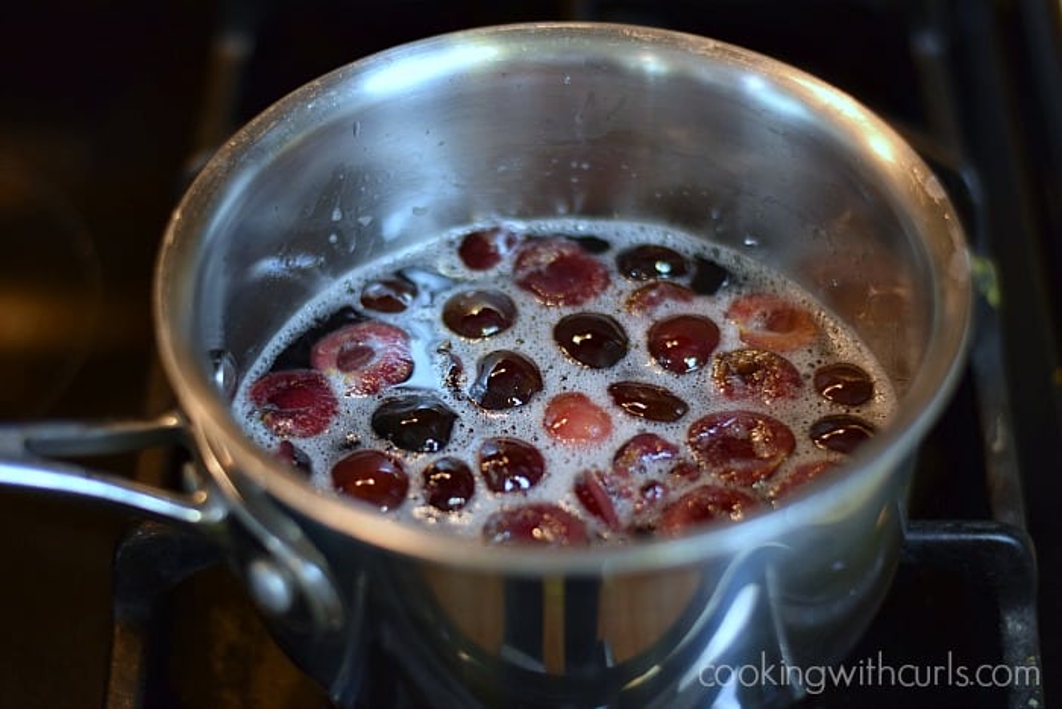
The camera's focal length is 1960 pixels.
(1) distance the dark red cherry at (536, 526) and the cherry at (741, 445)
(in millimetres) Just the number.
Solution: 52
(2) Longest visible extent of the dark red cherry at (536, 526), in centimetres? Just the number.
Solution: 2
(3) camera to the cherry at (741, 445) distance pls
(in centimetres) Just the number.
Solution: 43
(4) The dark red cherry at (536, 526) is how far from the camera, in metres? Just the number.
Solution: 0.40
